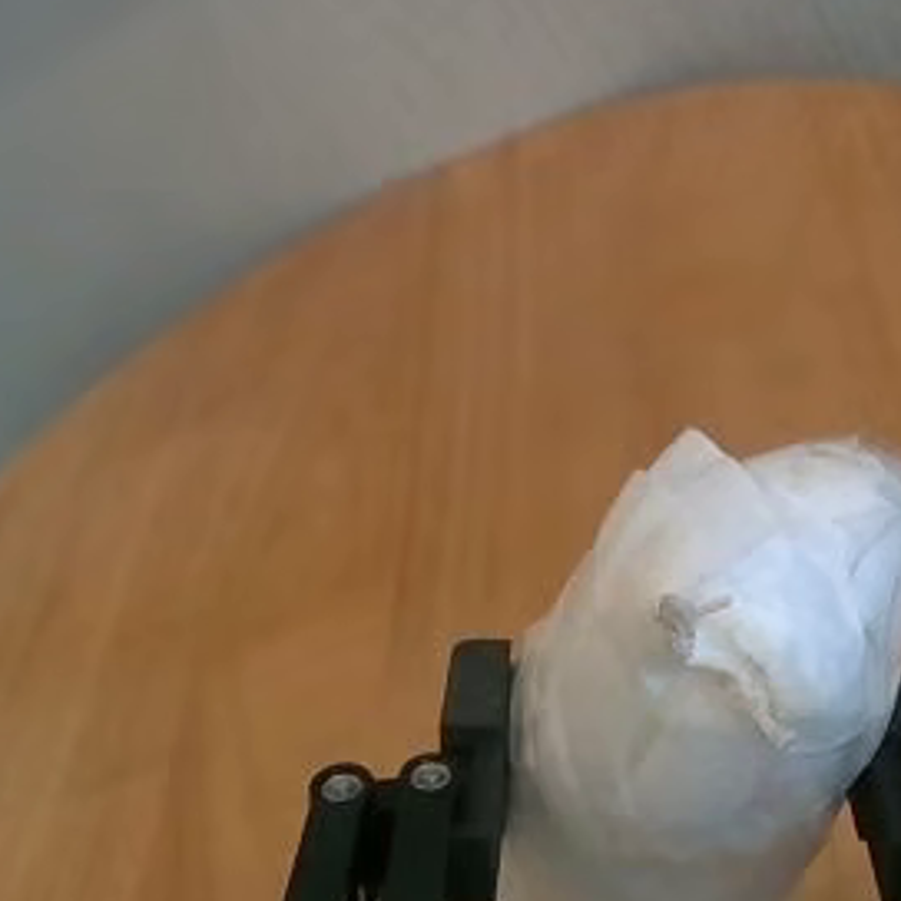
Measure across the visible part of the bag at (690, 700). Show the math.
True size ≈ 4.1 cm
Edge pixels: (519, 674), (886, 731)
Apparent size = √((886 − 519)² + (731 − 674)²) = 371 px
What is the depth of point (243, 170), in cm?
59.5
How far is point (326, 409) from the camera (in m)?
0.470
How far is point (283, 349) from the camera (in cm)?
52.2
